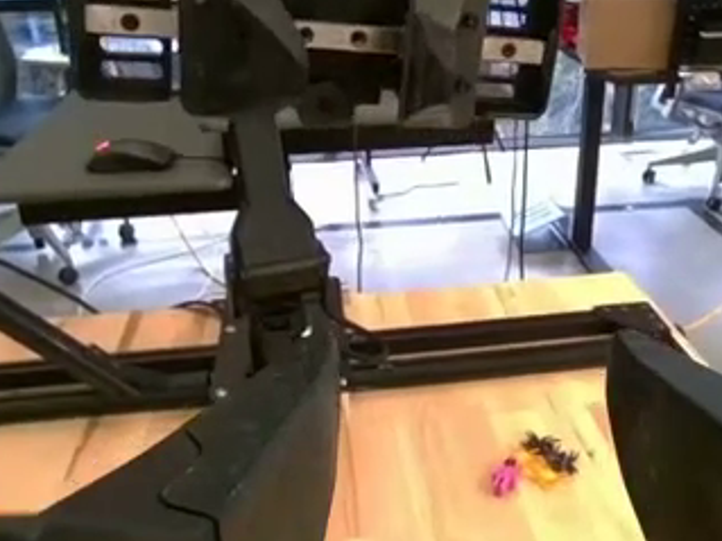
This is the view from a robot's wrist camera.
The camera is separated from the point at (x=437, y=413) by 66 centimeters.
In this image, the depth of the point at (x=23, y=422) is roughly 68 centimeters.
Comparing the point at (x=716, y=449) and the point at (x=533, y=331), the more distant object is the point at (x=533, y=331).
